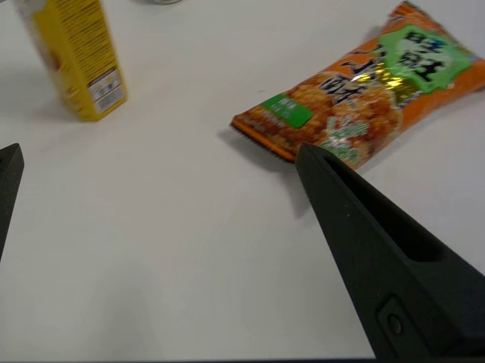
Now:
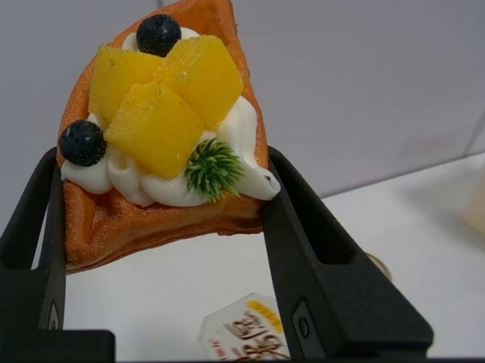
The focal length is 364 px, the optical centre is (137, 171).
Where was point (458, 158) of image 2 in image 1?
out of view
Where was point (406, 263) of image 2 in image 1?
out of view
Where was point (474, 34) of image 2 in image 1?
out of view
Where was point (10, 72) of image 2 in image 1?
out of view
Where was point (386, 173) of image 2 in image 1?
out of view
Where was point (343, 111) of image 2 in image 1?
out of view
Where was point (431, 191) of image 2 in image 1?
out of view
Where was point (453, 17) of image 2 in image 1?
out of view
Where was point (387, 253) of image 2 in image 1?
out of view
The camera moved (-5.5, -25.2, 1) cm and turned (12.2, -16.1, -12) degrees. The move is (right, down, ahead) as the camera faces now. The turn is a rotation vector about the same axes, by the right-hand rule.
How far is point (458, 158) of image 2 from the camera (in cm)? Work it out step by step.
Match in image 1: out of view, so can't triangulate
Estimated depth ≈ 55.3 cm
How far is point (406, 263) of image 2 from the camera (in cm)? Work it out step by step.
Match in image 1: out of view, so can't triangulate
Estimated depth ≈ 45.7 cm
